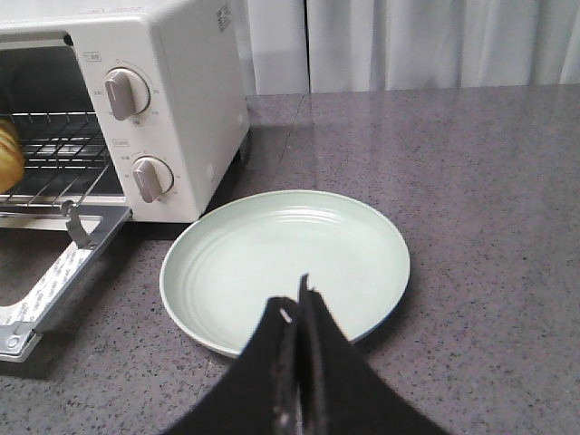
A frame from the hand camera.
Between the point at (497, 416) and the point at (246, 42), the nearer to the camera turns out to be the point at (497, 416).
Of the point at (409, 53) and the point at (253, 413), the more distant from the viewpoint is the point at (409, 53).
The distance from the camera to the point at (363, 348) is 31.1 cm.
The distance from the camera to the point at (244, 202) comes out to 42.9 cm.
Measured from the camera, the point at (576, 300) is 32.9 cm away.
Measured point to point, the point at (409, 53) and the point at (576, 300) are 45.9 cm apart.
